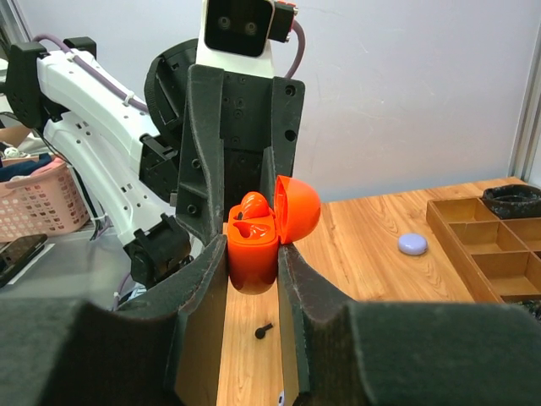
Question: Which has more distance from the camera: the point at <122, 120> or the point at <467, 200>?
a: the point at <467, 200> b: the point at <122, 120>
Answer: a

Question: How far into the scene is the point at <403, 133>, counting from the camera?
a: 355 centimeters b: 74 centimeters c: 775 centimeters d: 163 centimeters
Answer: b

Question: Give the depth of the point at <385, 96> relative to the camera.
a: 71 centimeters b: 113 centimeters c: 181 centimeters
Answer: a

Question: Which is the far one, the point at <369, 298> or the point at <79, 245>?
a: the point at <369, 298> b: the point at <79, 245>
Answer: b

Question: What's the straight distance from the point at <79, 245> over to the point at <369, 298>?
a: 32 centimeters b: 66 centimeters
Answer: b

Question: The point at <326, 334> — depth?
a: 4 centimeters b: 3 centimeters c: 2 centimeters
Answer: a

